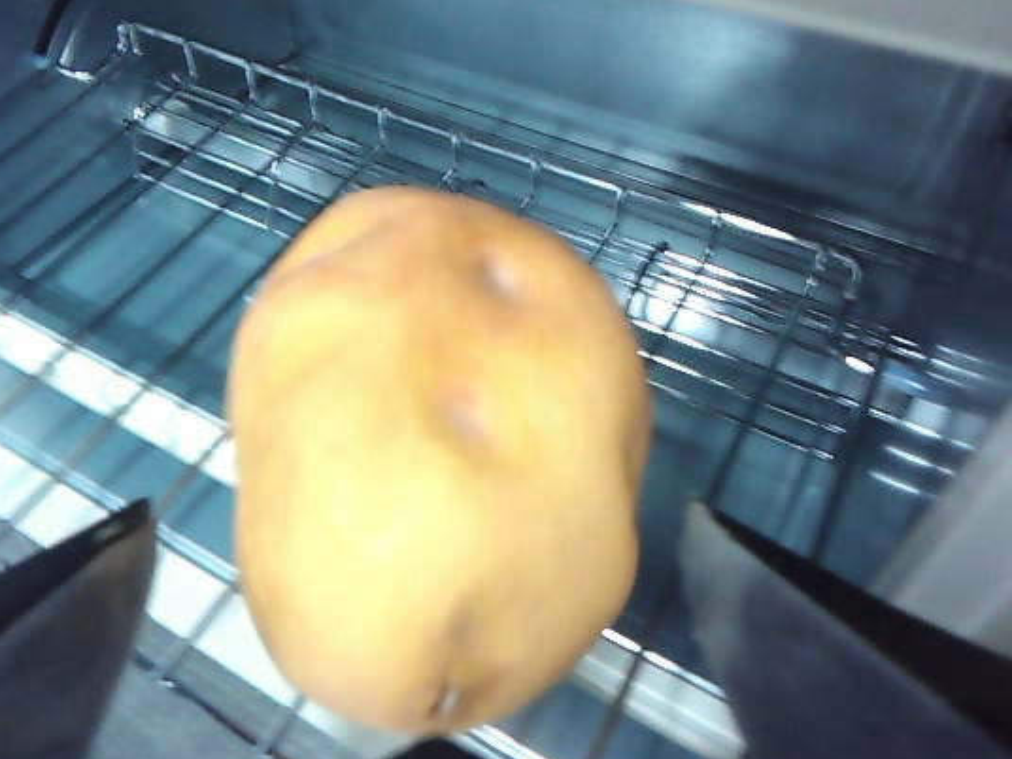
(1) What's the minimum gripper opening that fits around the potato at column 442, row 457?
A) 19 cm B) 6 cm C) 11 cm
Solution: B
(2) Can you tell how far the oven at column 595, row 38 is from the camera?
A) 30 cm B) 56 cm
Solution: A
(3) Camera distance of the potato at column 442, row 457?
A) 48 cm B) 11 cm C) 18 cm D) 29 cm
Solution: B
